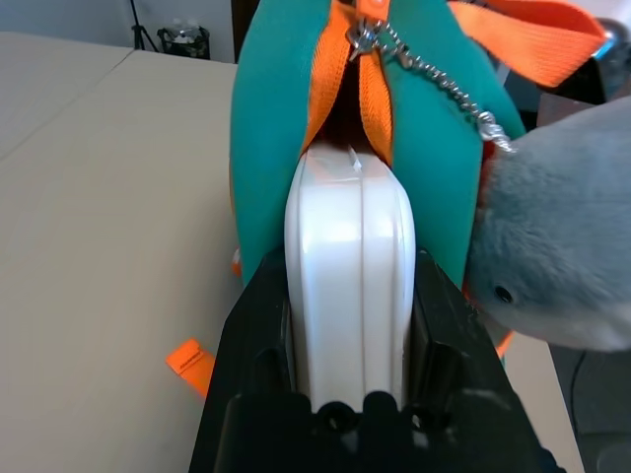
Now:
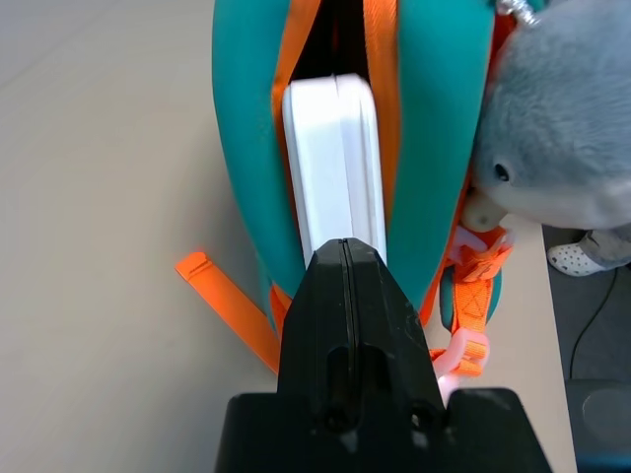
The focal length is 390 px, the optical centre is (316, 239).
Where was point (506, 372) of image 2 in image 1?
hidden
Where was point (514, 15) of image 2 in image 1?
[493, 142]
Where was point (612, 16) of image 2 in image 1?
[588, 146]
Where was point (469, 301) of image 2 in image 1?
hidden
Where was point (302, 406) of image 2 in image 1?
on the gripper
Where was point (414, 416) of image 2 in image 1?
on the gripper
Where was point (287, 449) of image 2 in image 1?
on the gripper
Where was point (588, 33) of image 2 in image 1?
[569, 162]
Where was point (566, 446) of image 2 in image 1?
out of view
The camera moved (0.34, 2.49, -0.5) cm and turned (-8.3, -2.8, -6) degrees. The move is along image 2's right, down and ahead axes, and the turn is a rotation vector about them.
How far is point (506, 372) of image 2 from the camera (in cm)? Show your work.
Same point in image 1: hidden, so can't triangulate
Depth by eye ≈ 28.0 cm
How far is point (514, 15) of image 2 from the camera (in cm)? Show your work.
Same point in image 1: (493, 142)
Lens distortion: small
With the camera's turn undone = (493, 142) rotated by (8.3, 2.8, 6) degrees = (538, 98)
Parallax in y = 98 - 15 = 83 px
Pixels from centre = 98 - 239 = -141 px
Depth = (focal length * move down - pixels from centre * move ahead) / parallax = (390 * 2.49 - (-141) * (-0.5)) / 83 = (971.1 - 70.5) / 83 = 900.6 / 83 = 10.9 cm
